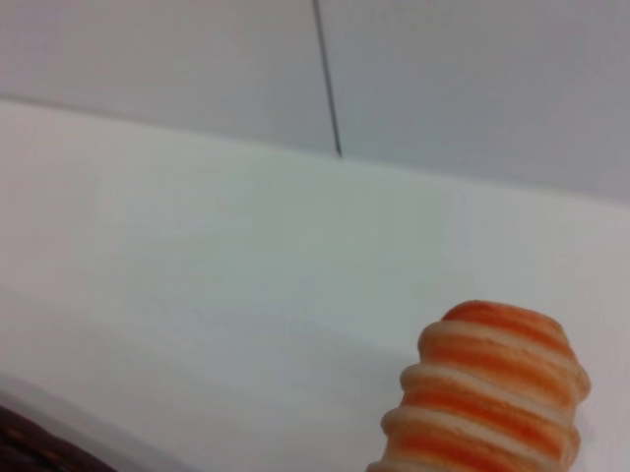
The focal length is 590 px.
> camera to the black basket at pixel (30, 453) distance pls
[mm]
235 mm
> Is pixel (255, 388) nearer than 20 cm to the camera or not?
No
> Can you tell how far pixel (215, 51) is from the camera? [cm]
46.1 cm
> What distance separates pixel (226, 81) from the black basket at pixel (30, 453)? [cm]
32.4 cm
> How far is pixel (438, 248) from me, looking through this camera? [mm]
408 mm
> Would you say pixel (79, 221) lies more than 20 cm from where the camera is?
Yes
